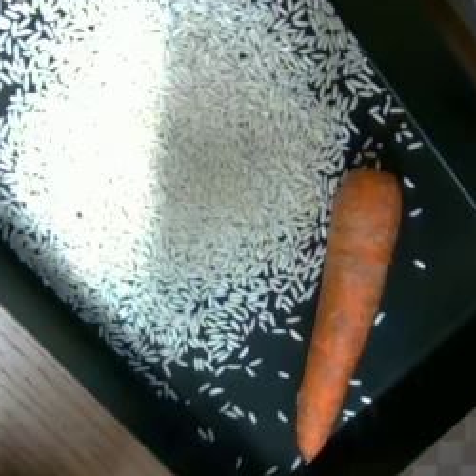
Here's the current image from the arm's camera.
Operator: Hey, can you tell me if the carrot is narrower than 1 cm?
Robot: no
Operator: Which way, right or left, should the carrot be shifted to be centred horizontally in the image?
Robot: left
